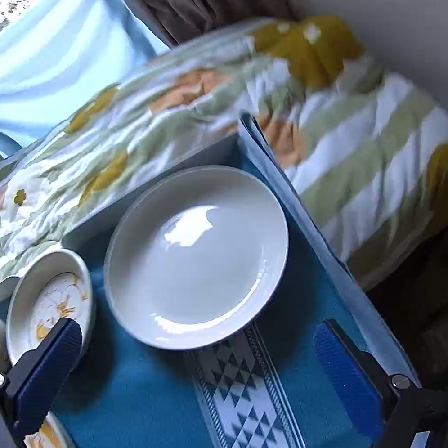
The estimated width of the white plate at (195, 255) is 17.7 cm.
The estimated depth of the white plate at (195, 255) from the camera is 27.0 cm.
